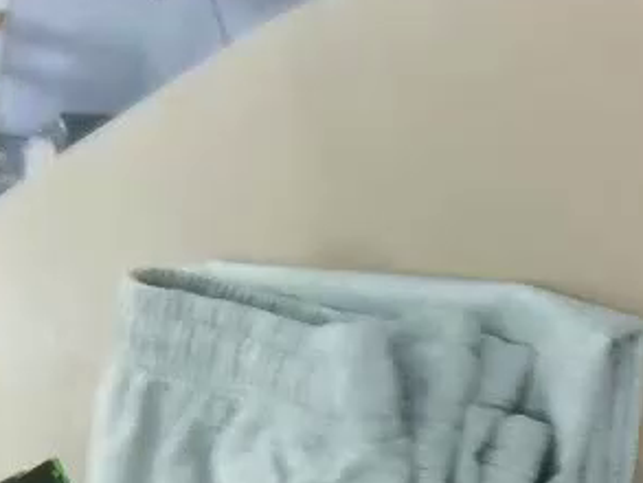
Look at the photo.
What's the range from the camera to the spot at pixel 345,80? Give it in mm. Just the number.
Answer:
355
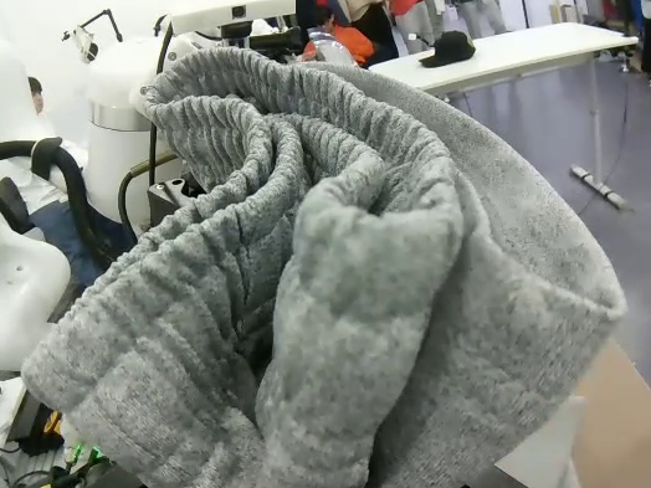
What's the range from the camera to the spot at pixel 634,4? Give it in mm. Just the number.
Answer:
2963
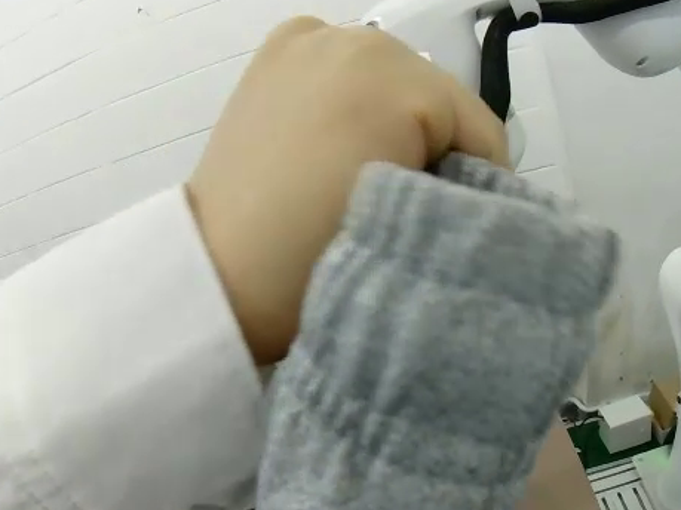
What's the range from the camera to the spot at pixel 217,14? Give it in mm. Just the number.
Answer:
1592
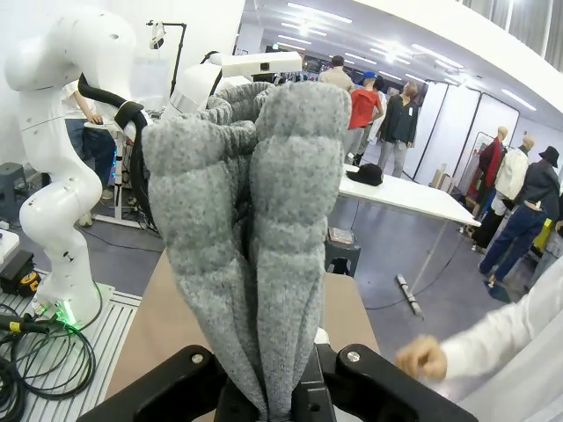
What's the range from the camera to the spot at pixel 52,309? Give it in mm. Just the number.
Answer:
656
